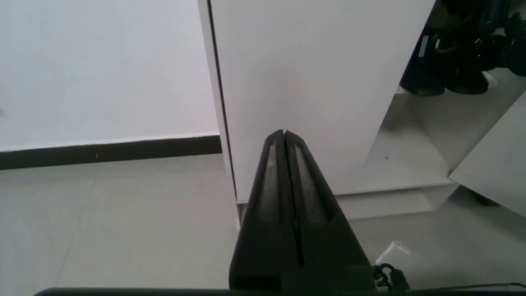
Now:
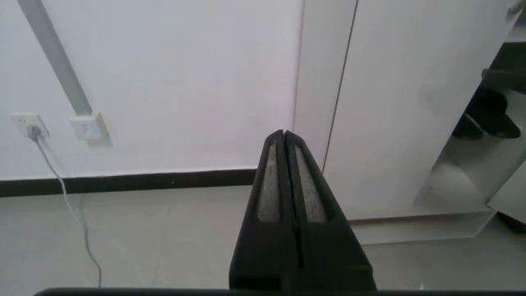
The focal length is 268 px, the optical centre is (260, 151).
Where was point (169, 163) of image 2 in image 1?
[83, 133]
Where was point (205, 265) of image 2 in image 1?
[120, 250]
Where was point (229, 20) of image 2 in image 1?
out of view
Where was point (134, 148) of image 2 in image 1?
[33, 117]
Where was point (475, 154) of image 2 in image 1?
[441, 115]
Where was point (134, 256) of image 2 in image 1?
[40, 241]
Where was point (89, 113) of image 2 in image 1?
out of view
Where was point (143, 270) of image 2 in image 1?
[48, 257]
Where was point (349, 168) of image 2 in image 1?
[258, 138]
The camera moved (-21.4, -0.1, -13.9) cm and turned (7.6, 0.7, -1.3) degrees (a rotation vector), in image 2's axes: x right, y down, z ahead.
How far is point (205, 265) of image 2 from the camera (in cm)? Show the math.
In image 1: (120, 250)
Lens distortion: small
With the camera's turn undone = (120, 250) rotated by (-7.6, -0.7, 1.3) degrees = (104, 290)
Parallax in x = 104 − 205 = -101 px
Pixels from centre = 104 − 260 = -156 px
Depth = (focal length × move right − pixels from centre × move ahead) ÷ parallax = (268 × (-21.4) − (-156) × (-13.9)) ÷ (-101) = (-5735.2 − 2168.4) ÷ (-101) = -7903.6 ÷ (-101) = 78.3 cm
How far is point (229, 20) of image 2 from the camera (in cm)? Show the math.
In image 1: out of view, so can't triangulate
Depth by eye ≈ 66.2 cm
